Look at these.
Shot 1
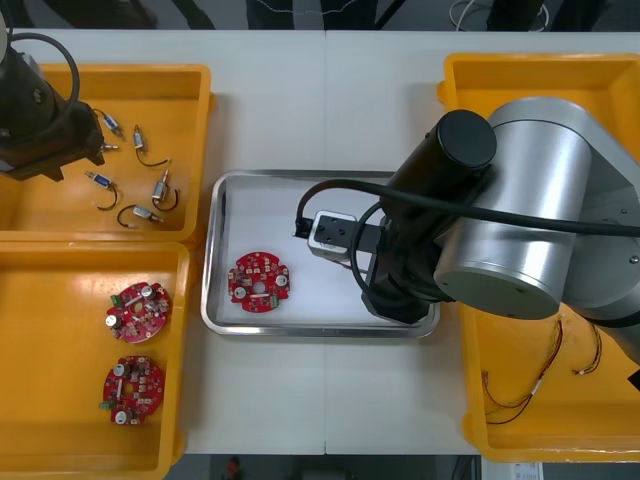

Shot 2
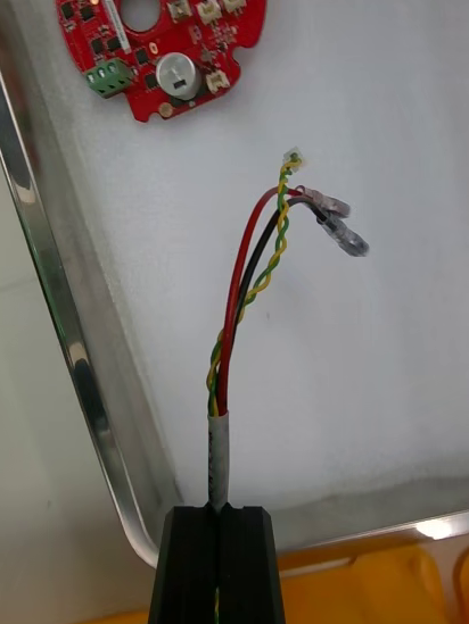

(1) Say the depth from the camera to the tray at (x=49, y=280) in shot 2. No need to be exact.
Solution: about 189 millimeters
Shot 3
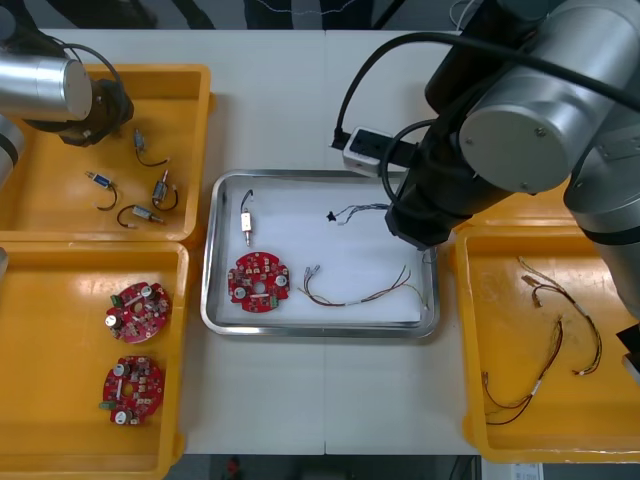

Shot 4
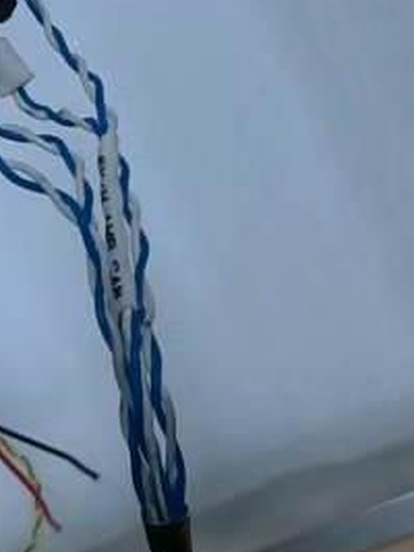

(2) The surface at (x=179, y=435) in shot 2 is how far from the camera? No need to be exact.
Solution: about 233 millimeters
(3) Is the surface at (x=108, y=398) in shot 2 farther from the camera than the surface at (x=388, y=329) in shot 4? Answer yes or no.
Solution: no
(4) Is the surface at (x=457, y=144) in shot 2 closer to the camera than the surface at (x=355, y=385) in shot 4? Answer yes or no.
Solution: yes
